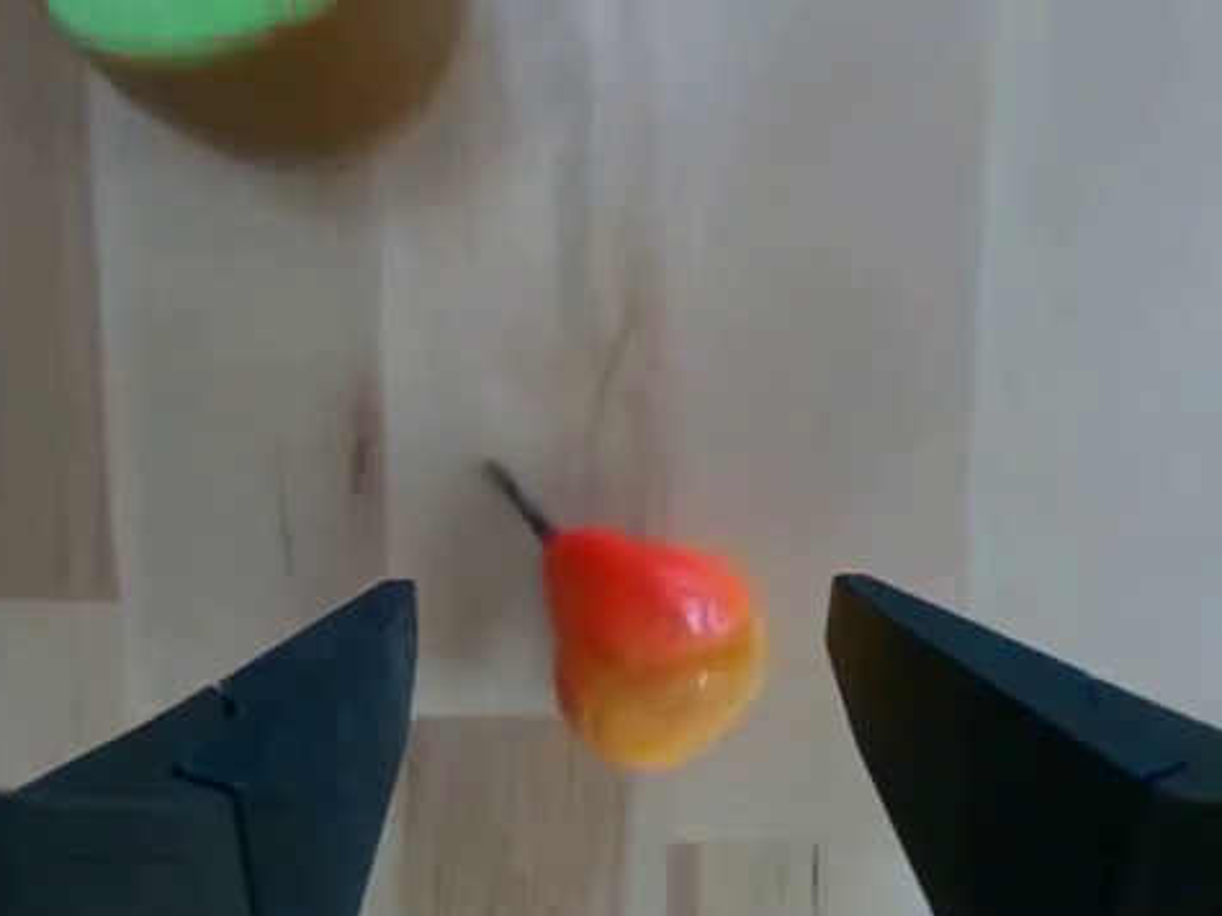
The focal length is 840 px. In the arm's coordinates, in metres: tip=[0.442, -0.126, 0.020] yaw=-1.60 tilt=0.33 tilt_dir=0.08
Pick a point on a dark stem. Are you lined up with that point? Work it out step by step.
Dark stem: at (500, 477)
Where the gripper would land: (638, 606)
Offset right in the image ≈ -0.020 m
Offset up in the image ≈ 0.015 m
Image right, in the arm's axes = (cos(yaw), sin(yaw)) = (cos(-1.60), sin(-1.60)) = (-0.029, -1.000)
Image up, in the arm's axes = (-sin(yaw), cos(yaw)) = (1.000, -0.029)
Move = offset right × image right + offset up × image up = -0.020 × (-0.029, -1.000) + 0.015 × (1.000, -0.029) = (0.016, 0.020) m
Target = tip + move = (0.442, -0.126) + (0.016, 0.020) = (0.458, -0.106) m
Length of the move = √(0.016² + 0.020²) = 0.026 m
Lined up (within 0.02 m)? 0.026 ≥ 0.02, so no
